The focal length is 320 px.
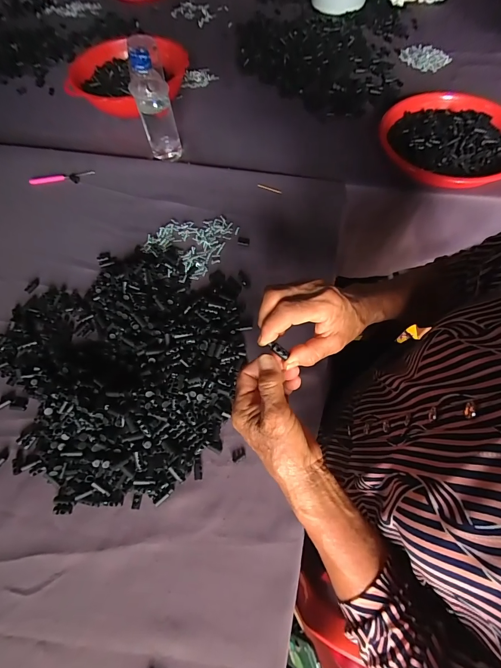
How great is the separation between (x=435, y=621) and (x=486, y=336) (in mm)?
225

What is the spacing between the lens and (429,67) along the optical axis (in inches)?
29.87

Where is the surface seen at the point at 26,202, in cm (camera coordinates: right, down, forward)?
(-41.0, -24.0, 58.9)

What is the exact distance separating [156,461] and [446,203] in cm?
64.8

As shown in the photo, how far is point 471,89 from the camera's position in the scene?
742 mm

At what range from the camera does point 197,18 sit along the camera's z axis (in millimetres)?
971

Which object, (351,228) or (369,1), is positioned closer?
(351,228)

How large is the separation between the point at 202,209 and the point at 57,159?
0.331m

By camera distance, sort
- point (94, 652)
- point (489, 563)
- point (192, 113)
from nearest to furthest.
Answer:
point (489, 563) < point (94, 652) < point (192, 113)

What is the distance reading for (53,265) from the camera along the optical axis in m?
0.525

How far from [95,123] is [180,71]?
243 mm

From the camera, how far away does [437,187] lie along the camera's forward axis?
0.574 metres

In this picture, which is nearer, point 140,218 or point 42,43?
point 140,218

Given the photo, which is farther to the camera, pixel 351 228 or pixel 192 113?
pixel 192 113

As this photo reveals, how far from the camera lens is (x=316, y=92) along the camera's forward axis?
730 mm

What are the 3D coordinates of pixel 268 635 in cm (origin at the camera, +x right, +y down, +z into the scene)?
(1.7, 29.0, 31.1)

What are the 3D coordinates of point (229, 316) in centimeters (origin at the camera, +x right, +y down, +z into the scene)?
(-3.0, -2.5, 45.5)

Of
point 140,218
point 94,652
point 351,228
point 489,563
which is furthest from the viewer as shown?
point 351,228

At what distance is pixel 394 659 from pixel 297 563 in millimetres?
112

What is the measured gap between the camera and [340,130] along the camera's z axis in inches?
26.92

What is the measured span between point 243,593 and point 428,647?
0.169m

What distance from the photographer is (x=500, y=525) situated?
17.6 cm

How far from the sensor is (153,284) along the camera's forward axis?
0.476 metres
